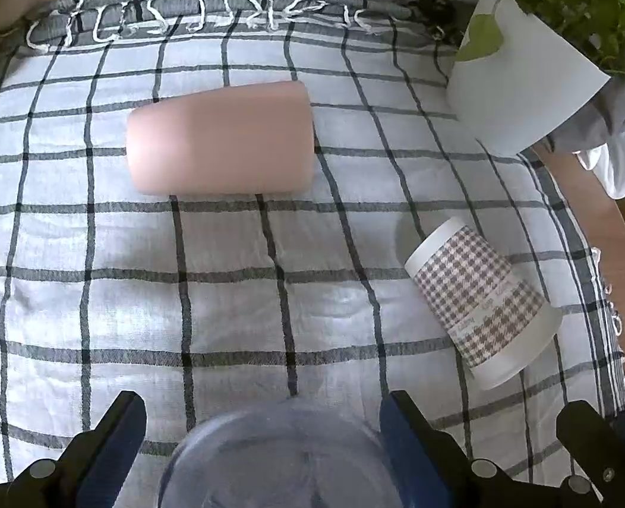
Operator: At what distance from the camera does the point at (441, 397) appear (inches)? Roughly is fine. Digits only.
Robot: 8
Operator: At what distance from the camera does the point at (32, 170) appear (inches)? Roughly is fine. Digits only.
Robot: 8
Operator: At what distance from the camera does the point at (80, 375) appear (inches)? Roughly is fine. Digits only.
Robot: 7
Operator: At what distance from the camera does the point at (393, 68) appear (inches)? Roughly is fine. Digits only.
Robot: 14
Operator: At what distance from the camera does the point at (77, 108) appear (inches)? Roughly is fine. Digits only.
Robot: 10
Operator: At what distance from the camera does the point at (130, 34) appear (inches)? Roughly is fine. Digits only.
Robot: 12
Operator: Does the point at (238, 42) sit beyond the 8 in mark from the camera?
Robot: Yep.
Operator: If I drew a straight line from the point at (77, 108) to the point at (80, 375), how long would it be (inches)? Roughly is fine. Digits only.
Robot: 9
